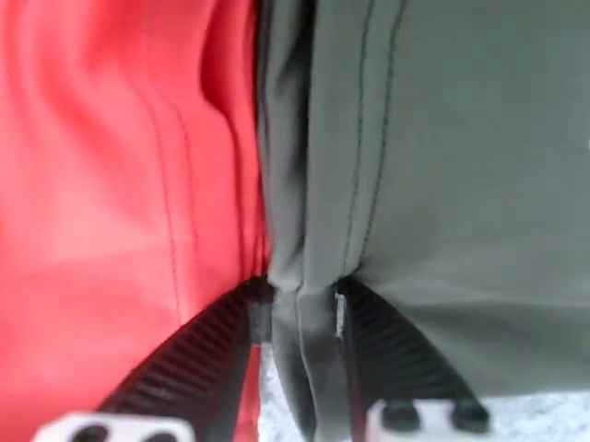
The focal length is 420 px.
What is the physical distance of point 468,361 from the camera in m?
0.14

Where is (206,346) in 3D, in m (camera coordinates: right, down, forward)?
(-0.020, 0.029, 0.098)

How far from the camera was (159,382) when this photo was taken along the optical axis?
3.44 inches

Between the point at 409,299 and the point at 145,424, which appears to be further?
the point at 409,299

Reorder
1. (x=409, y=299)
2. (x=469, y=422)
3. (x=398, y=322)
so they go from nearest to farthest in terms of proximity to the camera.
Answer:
(x=469, y=422)
(x=398, y=322)
(x=409, y=299)

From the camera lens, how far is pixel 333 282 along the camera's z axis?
0.12 meters

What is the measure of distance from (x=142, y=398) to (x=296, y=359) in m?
0.07

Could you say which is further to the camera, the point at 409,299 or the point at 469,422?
the point at 409,299

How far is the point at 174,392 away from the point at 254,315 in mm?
35

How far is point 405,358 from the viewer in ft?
0.30

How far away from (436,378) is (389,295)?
45 millimetres

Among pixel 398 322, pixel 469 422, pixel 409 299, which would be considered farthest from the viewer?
pixel 409 299

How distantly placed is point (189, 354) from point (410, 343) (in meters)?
0.05

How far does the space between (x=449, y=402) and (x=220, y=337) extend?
0.05 metres

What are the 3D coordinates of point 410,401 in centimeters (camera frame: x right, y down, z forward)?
(2.2, 3.5, 8.1)

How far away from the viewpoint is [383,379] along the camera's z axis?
8.7 cm

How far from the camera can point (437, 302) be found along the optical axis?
13.2cm

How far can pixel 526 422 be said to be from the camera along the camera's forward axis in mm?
179

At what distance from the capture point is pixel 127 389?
84 mm

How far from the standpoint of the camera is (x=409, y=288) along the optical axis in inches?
5.08

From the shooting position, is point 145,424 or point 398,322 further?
point 398,322

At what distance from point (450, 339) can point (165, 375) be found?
0.09 meters

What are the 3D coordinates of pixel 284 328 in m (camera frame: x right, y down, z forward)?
(-0.003, 0.034, 0.135)
